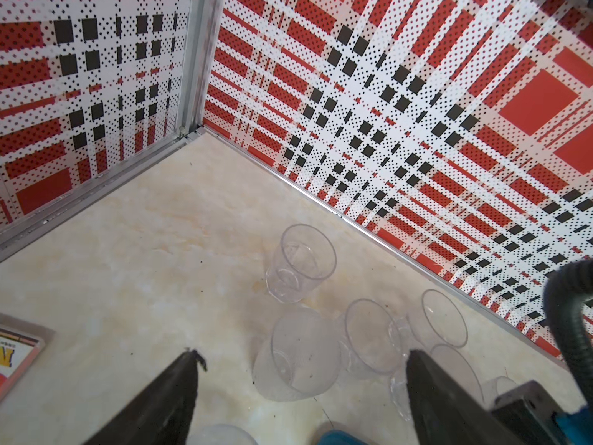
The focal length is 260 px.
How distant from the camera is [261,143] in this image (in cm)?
58.1

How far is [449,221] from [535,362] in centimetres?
35.0

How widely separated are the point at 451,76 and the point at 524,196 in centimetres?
26.3

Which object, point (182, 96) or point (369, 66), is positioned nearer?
point (369, 66)

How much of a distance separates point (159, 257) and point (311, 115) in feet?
1.189

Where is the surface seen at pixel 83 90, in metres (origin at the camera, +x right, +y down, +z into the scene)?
(-0.272, -0.158, 0.334)

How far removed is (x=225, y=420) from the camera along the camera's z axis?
0.279 meters

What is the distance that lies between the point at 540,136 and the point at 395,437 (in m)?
0.487

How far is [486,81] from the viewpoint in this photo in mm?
394

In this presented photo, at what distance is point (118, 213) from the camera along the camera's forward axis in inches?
14.34

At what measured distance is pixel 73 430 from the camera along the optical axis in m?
0.231

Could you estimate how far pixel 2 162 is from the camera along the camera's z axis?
295 mm

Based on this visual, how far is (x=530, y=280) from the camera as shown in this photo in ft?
1.903

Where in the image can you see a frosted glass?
(288,381)

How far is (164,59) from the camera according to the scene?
0.433 metres

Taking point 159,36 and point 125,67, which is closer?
point 125,67

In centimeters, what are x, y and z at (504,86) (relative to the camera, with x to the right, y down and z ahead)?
(32.2, -19.7, 39.0)

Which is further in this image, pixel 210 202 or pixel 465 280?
pixel 465 280
